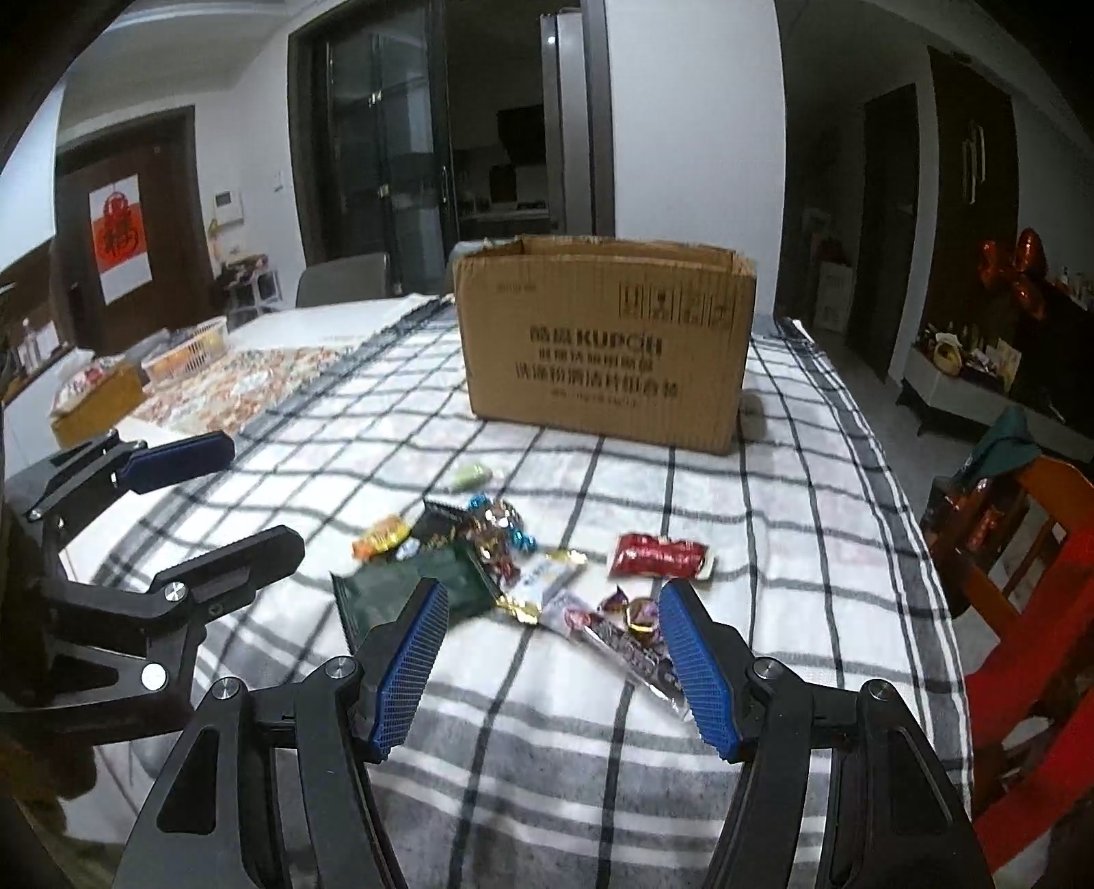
Query: If I tell someone to run a cable straight from the camera to one object, which needs more cable, the pale green sweet or the purple bar?
Result: The pale green sweet.
Query: If depth is the z coordinate along the optical axis, pointing away from the lens, is the depth of the purple bar higher than that of the pale green sweet?
Result: No.
Query: If the orange jelly cup were moved to the other side of the purple bar, which way would it travel in the picture, left or right?
Result: Right.
Query: If this photo were rotated 180 degrees, which would then sit nearer the top edge, the purple bar or the pale green sweet?
Result: The purple bar.
